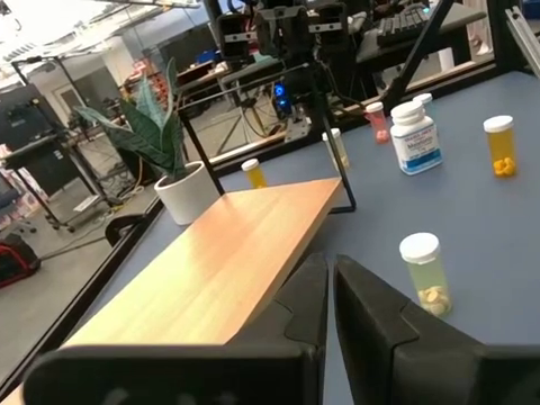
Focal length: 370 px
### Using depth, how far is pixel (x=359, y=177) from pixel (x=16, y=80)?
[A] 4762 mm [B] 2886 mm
A

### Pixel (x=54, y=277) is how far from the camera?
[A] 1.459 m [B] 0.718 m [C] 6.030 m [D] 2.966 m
D

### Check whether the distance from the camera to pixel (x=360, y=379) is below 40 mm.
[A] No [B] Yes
A

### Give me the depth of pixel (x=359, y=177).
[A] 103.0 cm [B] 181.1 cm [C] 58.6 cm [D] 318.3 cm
C

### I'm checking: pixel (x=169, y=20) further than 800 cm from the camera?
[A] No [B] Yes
A

